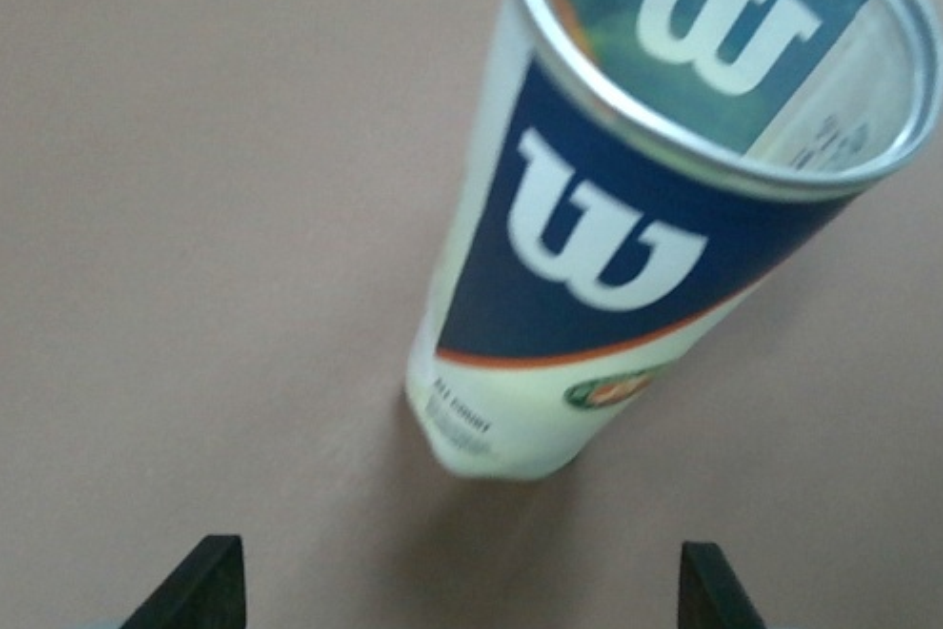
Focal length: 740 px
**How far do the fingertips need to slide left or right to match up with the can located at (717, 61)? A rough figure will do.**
6 centimeters right, more or less.

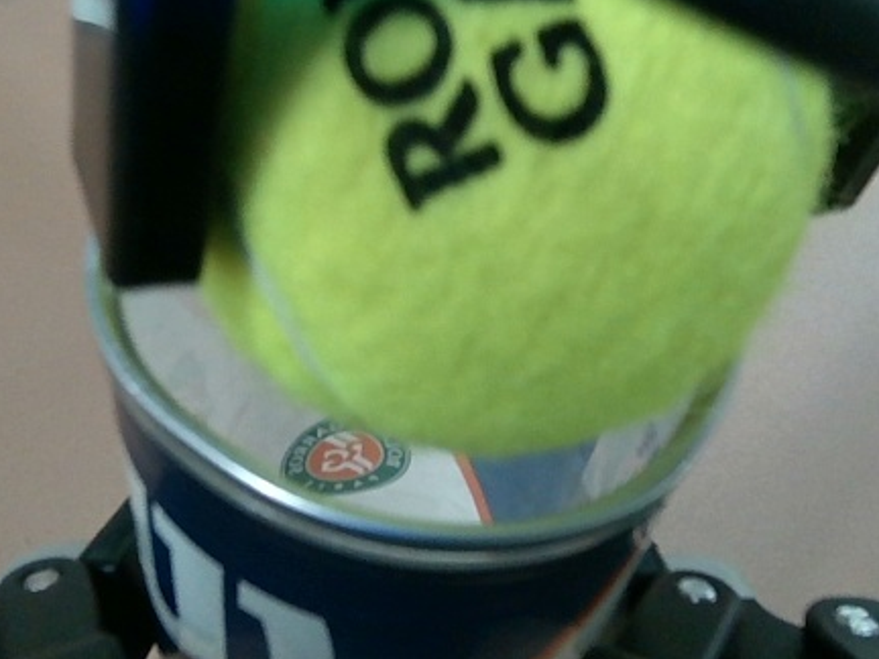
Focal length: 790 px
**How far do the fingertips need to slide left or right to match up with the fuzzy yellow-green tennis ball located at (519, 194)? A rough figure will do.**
2 centimeters right, more or less.

